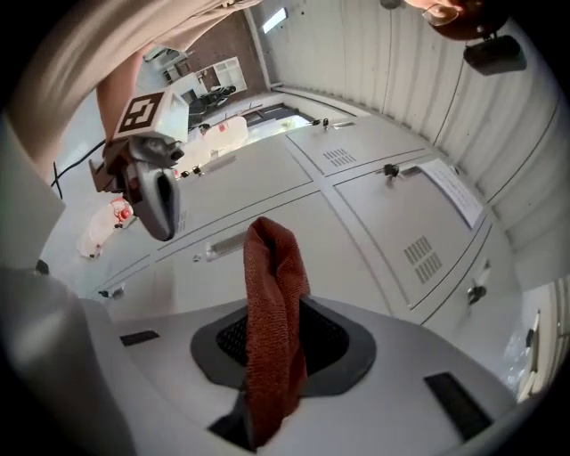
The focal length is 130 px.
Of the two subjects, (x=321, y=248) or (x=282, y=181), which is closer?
(x=321, y=248)

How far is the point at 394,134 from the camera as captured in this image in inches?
13.69

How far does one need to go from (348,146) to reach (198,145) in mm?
1486

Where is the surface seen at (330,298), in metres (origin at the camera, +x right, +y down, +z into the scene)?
(0.064, 0.101, 0.173)

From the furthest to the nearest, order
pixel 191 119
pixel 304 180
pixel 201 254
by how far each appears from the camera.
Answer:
pixel 191 119
pixel 304 180
pixel 201 254

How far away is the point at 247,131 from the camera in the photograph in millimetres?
1243

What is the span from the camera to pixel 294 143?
37.4cm

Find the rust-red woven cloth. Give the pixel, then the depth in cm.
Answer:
[272,293], 8.6 cm

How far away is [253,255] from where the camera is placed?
0.339ft

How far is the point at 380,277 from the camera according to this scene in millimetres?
173

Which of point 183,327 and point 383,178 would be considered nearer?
point 183,327

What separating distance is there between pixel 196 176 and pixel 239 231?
0.305 metres

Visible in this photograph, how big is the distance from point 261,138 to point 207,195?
7.612ft

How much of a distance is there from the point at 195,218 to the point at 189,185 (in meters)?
0.167

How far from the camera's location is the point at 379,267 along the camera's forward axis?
18.0 centimetres

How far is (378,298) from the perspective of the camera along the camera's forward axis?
16.0 centimetres

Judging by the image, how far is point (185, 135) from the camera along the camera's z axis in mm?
164

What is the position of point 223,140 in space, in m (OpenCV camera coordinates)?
(-0.671, -0.948, 1.232)
